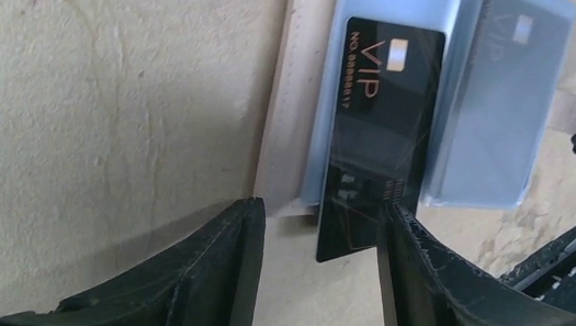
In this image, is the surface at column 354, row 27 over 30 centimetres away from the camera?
No.

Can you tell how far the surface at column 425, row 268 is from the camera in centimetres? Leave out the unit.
8.9

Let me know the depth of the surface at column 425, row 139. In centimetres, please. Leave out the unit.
18.3

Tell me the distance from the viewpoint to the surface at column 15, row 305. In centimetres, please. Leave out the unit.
13.8

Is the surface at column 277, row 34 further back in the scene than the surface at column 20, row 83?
Yes.

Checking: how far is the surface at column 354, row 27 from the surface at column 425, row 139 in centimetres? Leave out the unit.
5.6

